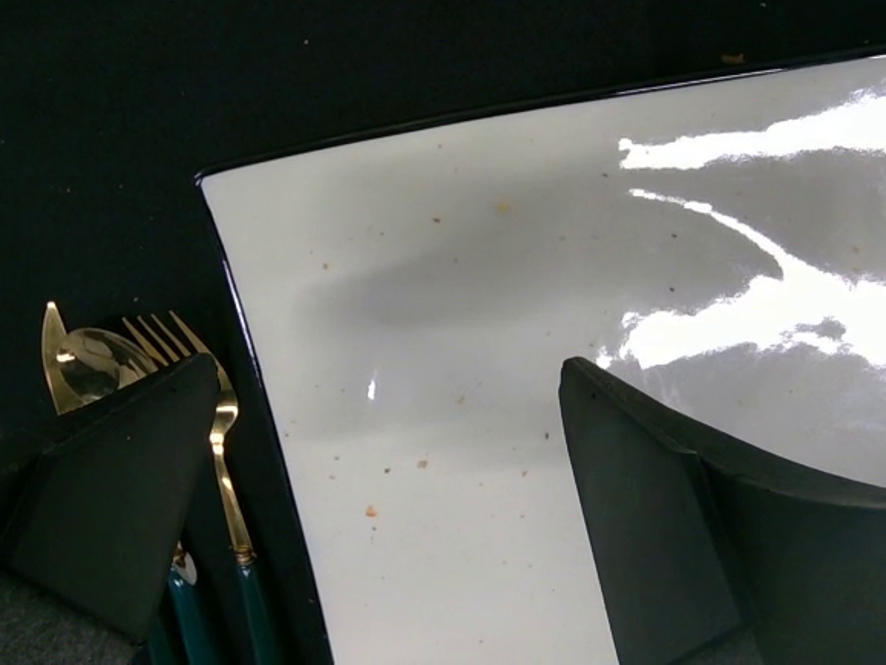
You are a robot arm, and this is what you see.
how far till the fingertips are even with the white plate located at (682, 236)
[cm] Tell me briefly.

Roughly 4.4cm ahead of the tips.

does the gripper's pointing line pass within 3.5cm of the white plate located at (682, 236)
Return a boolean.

False

